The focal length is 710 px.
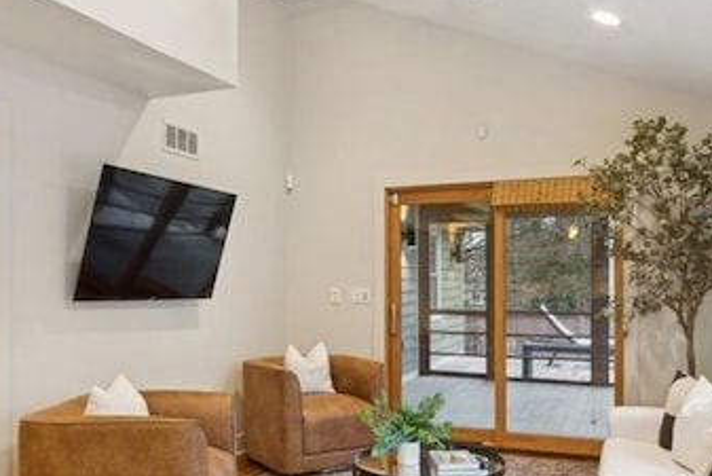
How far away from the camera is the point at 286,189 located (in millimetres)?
6386

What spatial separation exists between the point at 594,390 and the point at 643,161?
182 cm

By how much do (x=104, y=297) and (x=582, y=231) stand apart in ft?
11.8

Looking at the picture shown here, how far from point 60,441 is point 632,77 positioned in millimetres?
4569

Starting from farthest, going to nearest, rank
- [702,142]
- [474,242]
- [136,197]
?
1. [474,242]
2. [702,142]
3. [136,197]

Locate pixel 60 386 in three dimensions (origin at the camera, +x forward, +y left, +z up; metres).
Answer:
(3.80, 1.61, -0.81)

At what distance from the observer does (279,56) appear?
6309 millimetres

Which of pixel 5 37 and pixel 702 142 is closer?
pixel 5 37

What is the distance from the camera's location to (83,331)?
157 inches

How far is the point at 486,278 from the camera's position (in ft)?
19.4

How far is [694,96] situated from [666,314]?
1606mm

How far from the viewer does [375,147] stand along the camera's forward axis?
6.17 meters

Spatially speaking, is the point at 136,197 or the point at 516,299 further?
the point at 516,299

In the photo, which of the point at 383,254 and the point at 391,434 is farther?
the point at 383,254

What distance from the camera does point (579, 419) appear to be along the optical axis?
217 inches

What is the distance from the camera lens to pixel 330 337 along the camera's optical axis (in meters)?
6.20

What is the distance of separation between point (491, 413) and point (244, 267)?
93.1 inches

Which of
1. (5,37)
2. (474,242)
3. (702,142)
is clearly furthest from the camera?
(474,242)

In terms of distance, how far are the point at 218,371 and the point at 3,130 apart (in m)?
2.49

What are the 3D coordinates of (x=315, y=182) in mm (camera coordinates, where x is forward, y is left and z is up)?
(6340, 363, 481)

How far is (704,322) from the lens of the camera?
5164 millimetres

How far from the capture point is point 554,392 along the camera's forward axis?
5616mm

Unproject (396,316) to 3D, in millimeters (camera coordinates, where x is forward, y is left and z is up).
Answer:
(6071, -344, -684)
